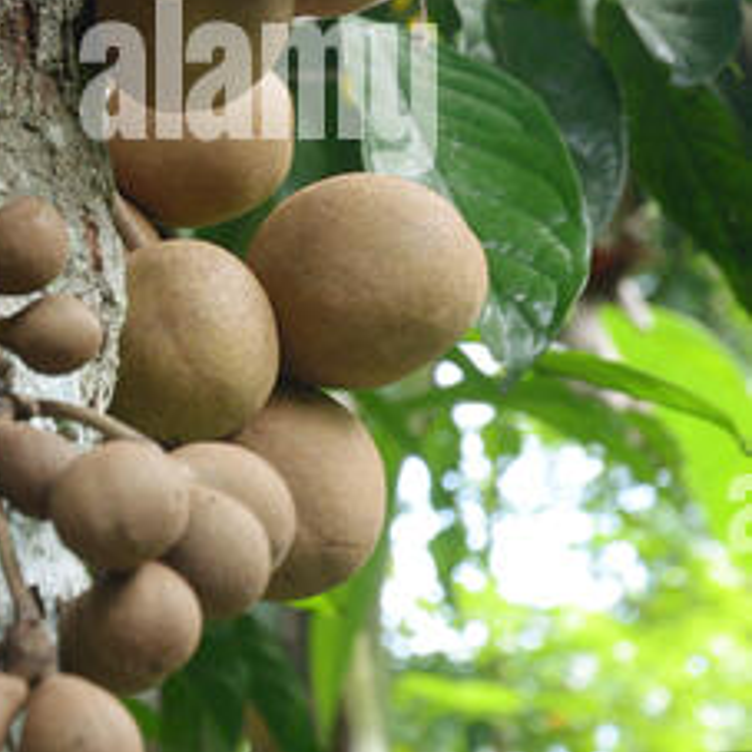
Prompt: How far does the green leaf near (478, 173) lie from the point of view of this shot?
[a] 85.7 cm
[b] 42.8 cm
Response: a

